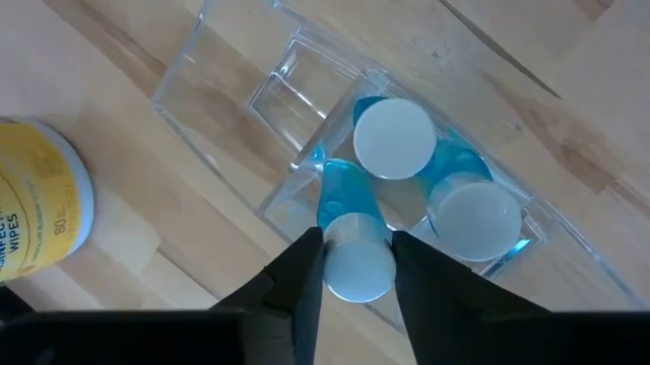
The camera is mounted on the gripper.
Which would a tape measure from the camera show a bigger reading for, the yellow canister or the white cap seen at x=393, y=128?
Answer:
the yellow canister
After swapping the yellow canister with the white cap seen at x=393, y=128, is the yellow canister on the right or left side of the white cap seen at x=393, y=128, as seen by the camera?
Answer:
right
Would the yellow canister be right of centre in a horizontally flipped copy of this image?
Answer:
yes
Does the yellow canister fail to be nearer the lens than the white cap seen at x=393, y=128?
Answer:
yes
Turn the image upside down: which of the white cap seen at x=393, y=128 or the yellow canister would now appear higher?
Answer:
the yellow canister
